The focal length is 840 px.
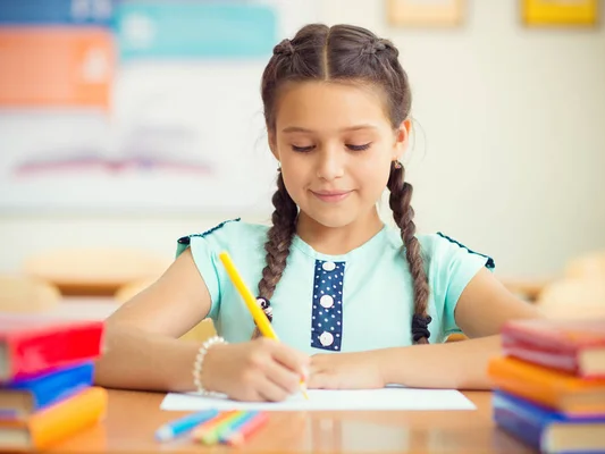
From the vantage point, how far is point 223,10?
3.64 m

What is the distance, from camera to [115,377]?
1048 millimetres

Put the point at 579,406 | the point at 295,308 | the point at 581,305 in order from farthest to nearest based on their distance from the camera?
the point at 581,305 → the point at 295,308 → the point at 579,406

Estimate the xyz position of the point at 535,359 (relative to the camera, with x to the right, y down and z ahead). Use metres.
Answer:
(0.21, 0.12, 0.75)

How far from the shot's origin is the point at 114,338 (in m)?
1.12

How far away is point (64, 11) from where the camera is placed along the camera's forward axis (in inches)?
144

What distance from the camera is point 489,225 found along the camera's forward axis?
11.9ft

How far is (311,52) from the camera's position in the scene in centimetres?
137

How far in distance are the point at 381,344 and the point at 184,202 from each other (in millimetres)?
2388

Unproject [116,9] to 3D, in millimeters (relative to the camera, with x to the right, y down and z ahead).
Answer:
(-802, -936, 3638)

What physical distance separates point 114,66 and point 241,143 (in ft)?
2.10

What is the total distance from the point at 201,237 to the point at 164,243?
227 centimetres

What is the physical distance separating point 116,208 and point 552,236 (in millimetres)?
1889

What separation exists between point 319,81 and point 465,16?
2.47 metres

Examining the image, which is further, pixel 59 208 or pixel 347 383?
pixel 59 208

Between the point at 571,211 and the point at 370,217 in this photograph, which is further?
the point at 571,211

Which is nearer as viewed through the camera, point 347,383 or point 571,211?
point 347,383

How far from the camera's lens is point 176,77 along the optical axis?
3642 millimetres

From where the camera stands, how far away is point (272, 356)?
0.92 meters

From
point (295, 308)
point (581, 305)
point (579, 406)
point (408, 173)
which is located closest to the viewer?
point (579, 406)

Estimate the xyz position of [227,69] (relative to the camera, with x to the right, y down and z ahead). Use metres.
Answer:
(-0.32, -0.68, 3.63)

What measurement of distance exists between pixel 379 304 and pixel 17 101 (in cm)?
271

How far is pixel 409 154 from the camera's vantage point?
3.48 meters
